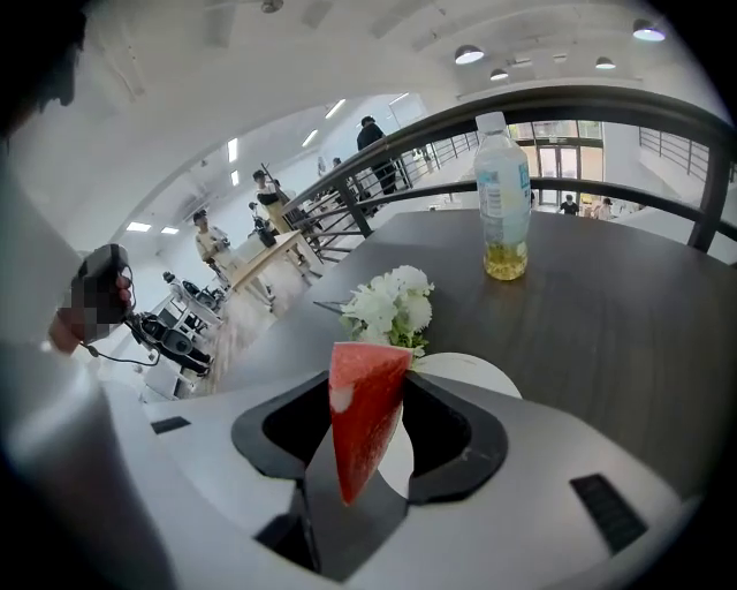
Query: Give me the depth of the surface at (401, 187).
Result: It's 133.6 inches away.
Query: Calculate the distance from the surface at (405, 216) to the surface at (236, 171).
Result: My estimate is 238.7 inches.
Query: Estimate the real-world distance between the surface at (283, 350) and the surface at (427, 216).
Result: They're about 20.6 inches apart.
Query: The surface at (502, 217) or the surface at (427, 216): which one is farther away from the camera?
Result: The surface at (427, 216) sits farther back.
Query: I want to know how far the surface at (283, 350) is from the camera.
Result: Approximately 13.4 inches.
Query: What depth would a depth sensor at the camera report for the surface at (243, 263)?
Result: I'd estimate 77.3 inches.
